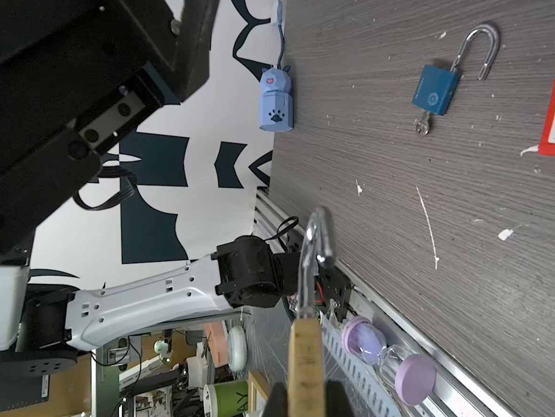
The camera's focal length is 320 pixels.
What is the depth value of the key at pixel (422,124)?
Answer: Approximately 298 millimeters.
Where along the depth axis is the brass padlock at pixel (305,372), counting from the camera?
Answer: Approximately 75 millimeters.
Of the two, the spot at (364,347) and the open blue padlock at pixel (436,89), which one is farther back?
Answer: The spot at (364,347).
distance from camera to the spot at (101,389)?
Answer: Approximately 872 millimeters.
What's the length of the vector from the open blue padlock at pixel (436,89) to the brass padlock at pixel (305,372)?
Answer: Approximately 278 millimeters.
